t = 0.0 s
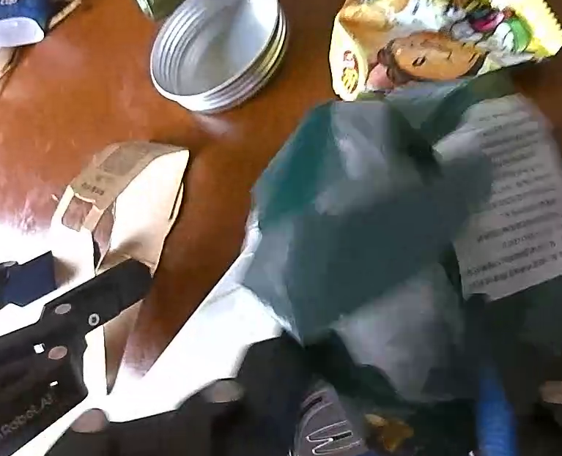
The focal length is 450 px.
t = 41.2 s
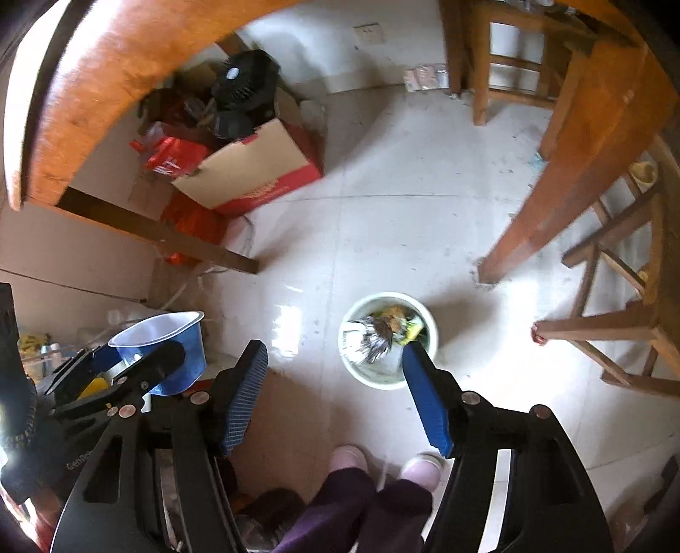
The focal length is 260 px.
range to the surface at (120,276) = 740 mm.
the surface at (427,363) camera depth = 97 mm.
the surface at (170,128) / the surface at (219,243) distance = 462 mm.
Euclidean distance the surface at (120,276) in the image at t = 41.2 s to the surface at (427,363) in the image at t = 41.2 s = 1052 mm.
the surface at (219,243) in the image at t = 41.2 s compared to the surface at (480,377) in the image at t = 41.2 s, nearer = The surface at (480,377) in the image at t = 41.2 s.
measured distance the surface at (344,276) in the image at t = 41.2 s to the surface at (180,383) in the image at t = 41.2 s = 577 mm.
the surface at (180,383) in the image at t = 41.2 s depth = 146 mm.
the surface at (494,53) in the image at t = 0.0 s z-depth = 145 mm.
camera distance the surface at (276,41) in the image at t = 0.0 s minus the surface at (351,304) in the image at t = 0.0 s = 96 mm.
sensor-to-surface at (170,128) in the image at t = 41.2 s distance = 486 mm.
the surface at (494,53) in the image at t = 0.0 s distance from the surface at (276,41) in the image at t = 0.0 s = 94 mm.
